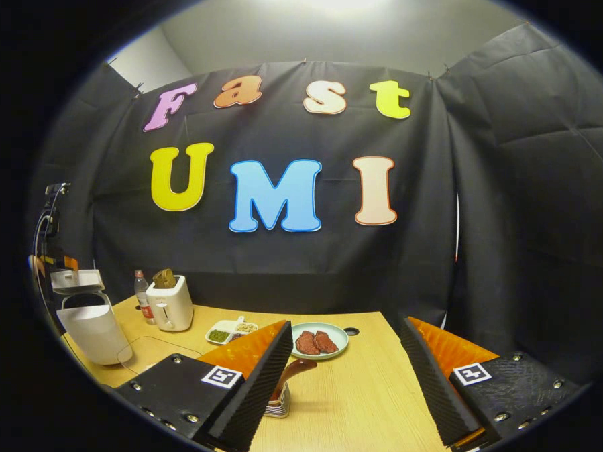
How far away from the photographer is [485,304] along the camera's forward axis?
18.77 inches

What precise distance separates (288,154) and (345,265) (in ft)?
1.818

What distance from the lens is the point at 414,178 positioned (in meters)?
0.794

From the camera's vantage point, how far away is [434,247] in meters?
0.728

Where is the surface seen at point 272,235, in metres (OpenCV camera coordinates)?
(-0.113, 0.042, 0.829)

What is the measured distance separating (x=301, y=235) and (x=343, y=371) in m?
0.558

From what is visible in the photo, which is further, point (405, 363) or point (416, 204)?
point (416, 204)

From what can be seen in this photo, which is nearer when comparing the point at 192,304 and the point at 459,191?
the point at 459,191

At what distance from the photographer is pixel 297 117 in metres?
0.852

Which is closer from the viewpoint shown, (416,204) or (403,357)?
(403,357)

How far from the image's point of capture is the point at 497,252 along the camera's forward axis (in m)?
0.483

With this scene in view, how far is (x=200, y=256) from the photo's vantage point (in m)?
0.829

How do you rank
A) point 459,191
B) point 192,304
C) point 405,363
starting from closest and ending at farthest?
point 405,363
point 459,191
point 192,304

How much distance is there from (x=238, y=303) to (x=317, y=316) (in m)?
0.334

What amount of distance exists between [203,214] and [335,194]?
1.800 feet

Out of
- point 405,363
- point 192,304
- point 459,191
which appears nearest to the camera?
point 405,363

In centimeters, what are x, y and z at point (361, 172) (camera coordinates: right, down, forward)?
(23.6, -24.6, 82.0)

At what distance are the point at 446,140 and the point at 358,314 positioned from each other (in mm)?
931

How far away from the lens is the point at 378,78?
0.861m

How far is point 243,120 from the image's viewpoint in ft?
2.789

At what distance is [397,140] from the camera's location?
81.9 cm

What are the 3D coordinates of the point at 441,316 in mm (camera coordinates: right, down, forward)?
(562, 436, 686)

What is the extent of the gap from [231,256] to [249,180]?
1.135 ft
